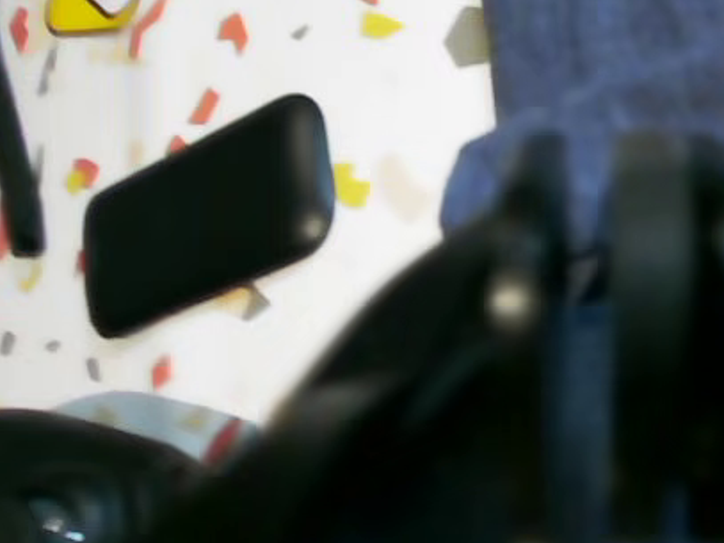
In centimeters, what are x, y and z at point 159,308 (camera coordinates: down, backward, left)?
(0.9, -24.1, 4.4)

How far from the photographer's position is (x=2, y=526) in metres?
0.177

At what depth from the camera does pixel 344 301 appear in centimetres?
20.6

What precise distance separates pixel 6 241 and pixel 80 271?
1.36 inches

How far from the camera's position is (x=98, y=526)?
17.5cm

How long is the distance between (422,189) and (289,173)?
35 mm

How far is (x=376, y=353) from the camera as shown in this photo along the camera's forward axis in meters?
0.089

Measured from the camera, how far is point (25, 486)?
187 mm

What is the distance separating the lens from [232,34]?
252 millimetres

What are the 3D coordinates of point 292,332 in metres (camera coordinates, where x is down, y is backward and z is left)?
(0.013, -0.214, 0.013)

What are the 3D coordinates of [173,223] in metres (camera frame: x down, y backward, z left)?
(-0.011, -0.243, 0.041)

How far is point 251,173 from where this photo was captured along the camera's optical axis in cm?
22.9

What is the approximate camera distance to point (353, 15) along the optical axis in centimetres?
22.5

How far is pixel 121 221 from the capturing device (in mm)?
256
